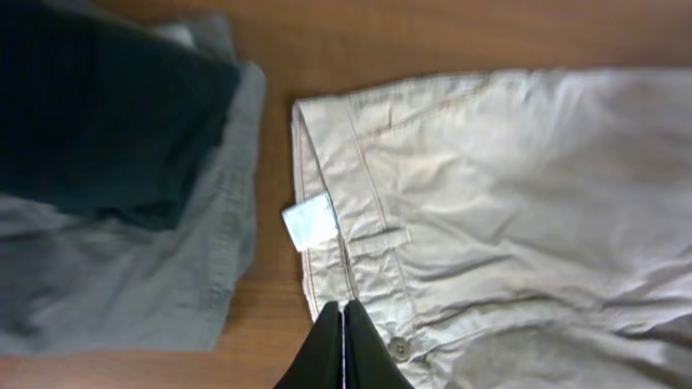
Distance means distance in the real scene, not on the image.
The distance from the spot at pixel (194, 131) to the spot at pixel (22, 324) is 0.153 meters.
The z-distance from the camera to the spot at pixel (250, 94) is 0.277 meters.
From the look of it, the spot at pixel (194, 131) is 0.227 meters from the camera.
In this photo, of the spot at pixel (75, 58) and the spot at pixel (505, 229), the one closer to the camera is the spot at pixel (75, 58).
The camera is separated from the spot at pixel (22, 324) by 0.208 meters.
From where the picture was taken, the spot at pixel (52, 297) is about 0.215 meters away.
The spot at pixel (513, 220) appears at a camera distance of 0.323 meters.
